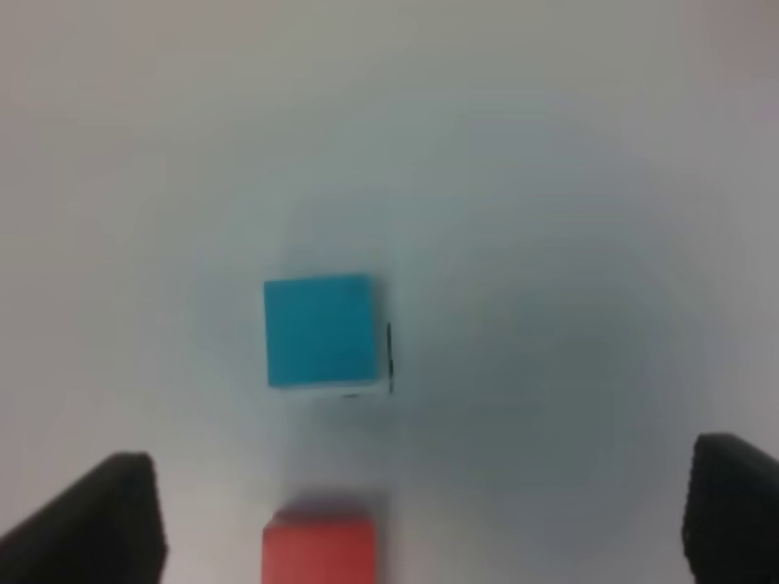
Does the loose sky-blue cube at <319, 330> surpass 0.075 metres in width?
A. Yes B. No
B
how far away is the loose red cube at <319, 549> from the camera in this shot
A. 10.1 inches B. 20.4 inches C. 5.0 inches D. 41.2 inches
A
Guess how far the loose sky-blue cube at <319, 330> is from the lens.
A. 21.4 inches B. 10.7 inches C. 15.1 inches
B
